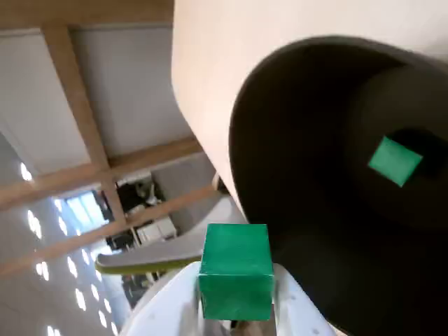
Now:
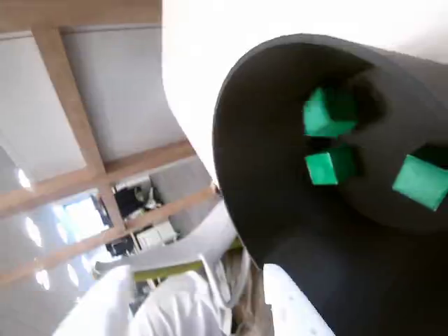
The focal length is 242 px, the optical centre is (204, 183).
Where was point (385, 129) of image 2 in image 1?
moved
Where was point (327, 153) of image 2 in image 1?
moved
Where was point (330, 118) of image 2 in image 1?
moved
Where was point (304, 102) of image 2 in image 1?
moved
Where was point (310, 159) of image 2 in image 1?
moved
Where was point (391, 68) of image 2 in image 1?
on the gripper
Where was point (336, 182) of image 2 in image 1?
moved
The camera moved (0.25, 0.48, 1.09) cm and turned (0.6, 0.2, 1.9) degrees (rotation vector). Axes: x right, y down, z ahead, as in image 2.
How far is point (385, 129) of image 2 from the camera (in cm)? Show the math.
Same point in image 1: it moved, so can't triangulate
Estimated depth ~ 14.4 cm
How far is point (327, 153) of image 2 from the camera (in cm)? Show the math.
Same point in image 1: it moved, so can't triangulate
Estimated depth ~ 15.9 cm
